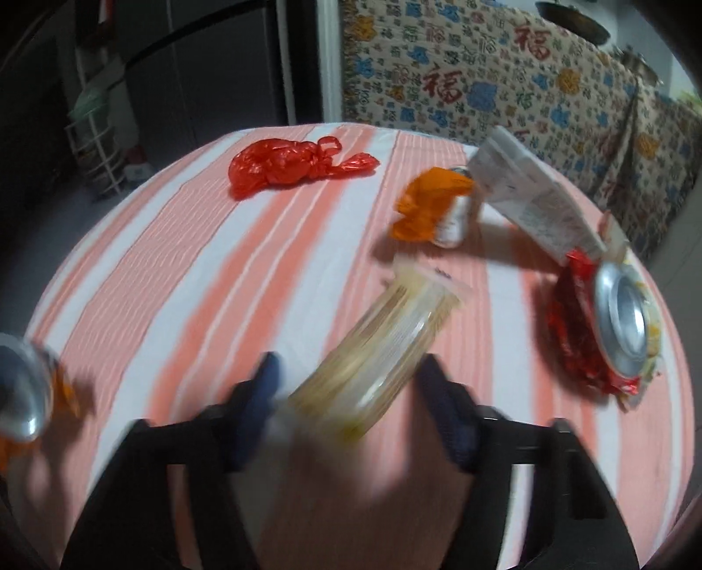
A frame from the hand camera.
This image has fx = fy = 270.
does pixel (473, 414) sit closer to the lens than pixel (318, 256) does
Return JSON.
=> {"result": true}
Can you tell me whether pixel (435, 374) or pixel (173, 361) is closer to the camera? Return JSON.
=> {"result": "pixel (435, 374)"}
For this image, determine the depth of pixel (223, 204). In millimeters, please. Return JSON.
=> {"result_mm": 210}
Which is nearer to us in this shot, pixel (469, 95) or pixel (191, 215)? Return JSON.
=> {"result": "pixel (191, 215)"}
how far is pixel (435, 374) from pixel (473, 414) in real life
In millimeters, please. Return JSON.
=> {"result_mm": 28}
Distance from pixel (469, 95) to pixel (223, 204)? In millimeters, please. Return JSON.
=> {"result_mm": 768}
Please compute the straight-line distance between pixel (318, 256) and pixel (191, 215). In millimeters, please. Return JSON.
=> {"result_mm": 132}
